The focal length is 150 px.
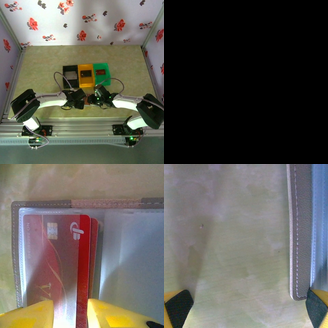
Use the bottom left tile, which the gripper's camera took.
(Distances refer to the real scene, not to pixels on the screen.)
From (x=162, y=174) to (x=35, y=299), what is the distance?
116 millimetres

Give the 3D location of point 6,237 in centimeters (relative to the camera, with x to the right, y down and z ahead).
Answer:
(-7.6, -0.8, 14.6)

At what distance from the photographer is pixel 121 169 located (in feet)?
0.280

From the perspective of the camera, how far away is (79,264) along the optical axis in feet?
0.311

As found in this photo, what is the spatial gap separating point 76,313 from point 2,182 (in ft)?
0.434

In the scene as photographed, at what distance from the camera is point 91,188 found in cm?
9.5

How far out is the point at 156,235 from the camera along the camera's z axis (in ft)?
0.240

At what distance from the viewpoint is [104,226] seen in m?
0.086

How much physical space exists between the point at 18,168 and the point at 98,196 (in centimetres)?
8.0

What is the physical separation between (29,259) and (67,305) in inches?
1.80

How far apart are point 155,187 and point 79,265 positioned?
2.29 inches

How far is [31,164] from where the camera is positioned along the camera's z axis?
11.7 cm

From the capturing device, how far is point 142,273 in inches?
3.08

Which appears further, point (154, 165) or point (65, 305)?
point (65, 305)

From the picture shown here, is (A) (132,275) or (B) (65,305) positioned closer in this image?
(A) (132,275)

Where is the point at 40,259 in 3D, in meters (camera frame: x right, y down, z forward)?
(-0.031, 0.010, 0.110)

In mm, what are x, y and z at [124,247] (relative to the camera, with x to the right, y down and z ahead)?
(22, 1, 81)

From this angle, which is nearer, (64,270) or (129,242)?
(129,242)

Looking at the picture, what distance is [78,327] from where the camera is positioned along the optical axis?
0.102 metres

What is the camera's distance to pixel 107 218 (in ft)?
0.279
